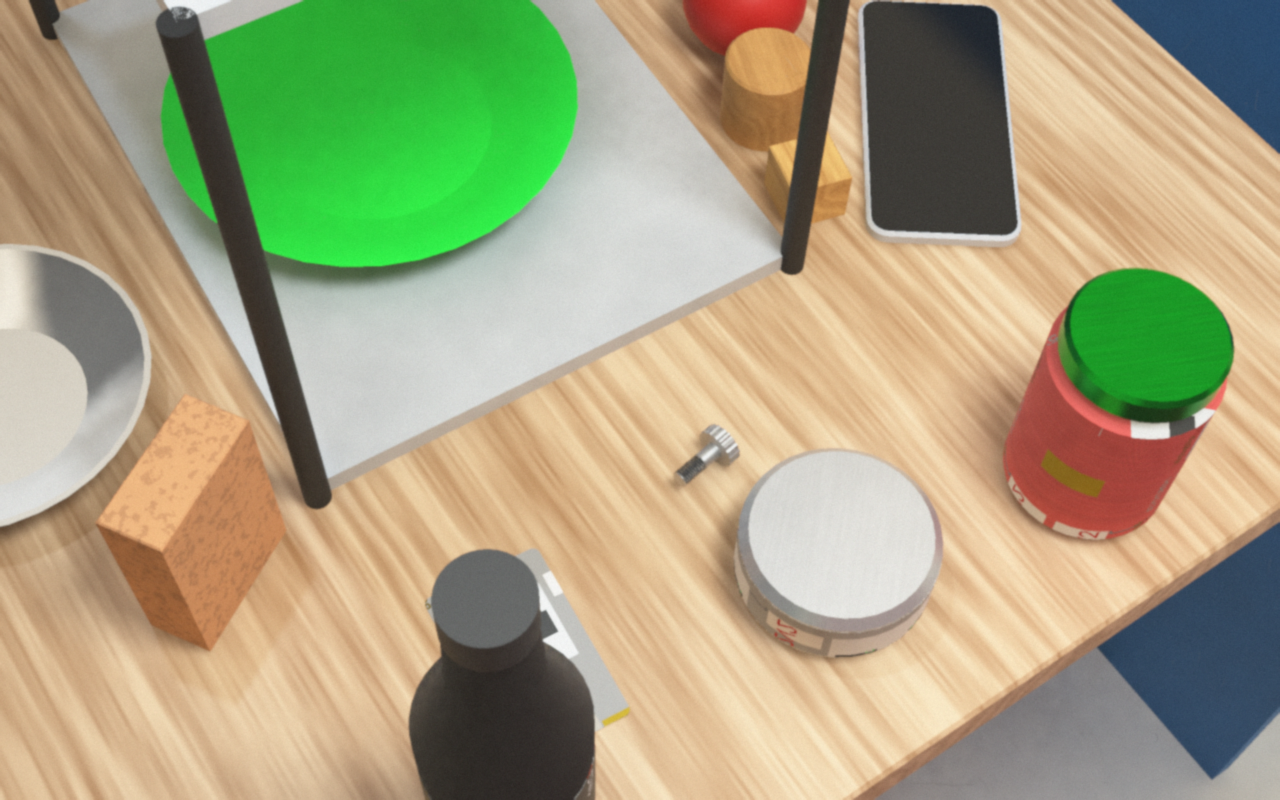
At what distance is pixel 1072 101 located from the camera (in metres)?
0.876

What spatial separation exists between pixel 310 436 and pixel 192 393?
0.104 metres

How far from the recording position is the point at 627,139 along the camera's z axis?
843 mm

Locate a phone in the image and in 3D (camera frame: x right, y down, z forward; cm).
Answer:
(936, 125), at (14.8, -13.7, 85.5)

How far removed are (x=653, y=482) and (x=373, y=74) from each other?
263mm

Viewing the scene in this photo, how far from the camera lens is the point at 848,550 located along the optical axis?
27.61 inches

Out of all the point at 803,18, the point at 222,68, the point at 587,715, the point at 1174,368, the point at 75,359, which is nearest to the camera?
the point at 587,715

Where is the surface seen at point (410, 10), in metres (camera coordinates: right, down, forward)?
(-0.117, -0.198, 0.871)

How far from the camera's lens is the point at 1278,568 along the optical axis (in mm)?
1284

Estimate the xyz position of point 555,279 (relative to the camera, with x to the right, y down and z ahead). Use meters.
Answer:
(-0.039, -0.056, 0.799)

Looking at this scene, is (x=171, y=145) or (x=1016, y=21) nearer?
(x=171, y=145)

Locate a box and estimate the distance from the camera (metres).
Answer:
[194, 522], 0.647 metres

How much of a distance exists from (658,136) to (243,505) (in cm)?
28.8

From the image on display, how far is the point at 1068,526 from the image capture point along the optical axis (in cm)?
73.4

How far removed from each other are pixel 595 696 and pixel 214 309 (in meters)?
0.255

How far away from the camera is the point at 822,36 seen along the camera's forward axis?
67.9 centimetres

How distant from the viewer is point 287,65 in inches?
33.72

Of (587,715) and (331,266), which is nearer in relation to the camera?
(587,715)

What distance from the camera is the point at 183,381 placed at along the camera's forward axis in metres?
0.778
